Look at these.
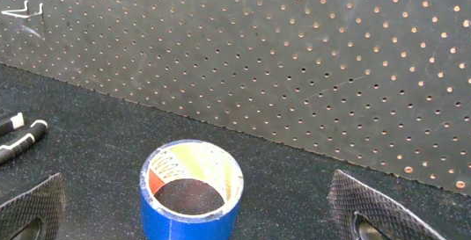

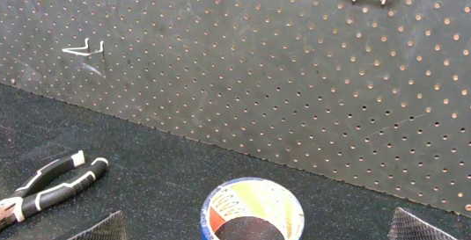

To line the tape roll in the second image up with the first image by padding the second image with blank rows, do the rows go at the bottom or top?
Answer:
Bottom
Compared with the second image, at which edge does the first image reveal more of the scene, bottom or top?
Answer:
Bottom
